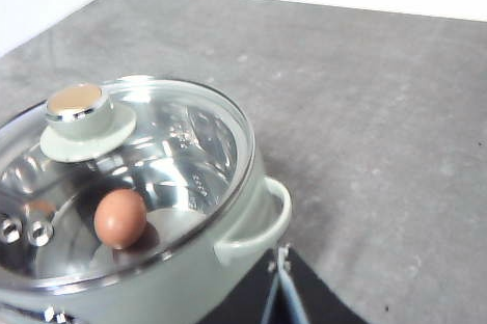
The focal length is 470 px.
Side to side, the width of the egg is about 41 millimetres.
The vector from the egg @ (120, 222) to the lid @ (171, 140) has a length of 98 millimetres.
